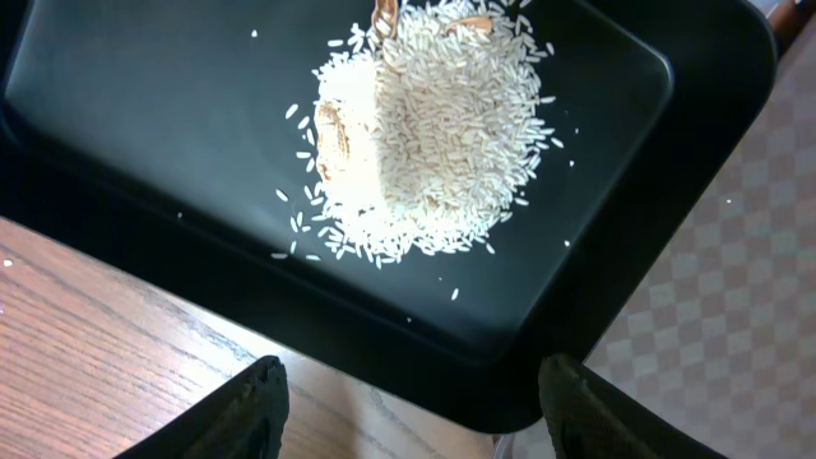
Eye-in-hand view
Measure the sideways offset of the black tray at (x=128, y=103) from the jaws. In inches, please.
left by 4.7 in
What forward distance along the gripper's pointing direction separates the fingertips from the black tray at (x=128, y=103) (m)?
~0.107 m
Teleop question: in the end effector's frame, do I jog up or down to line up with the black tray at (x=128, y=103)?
up
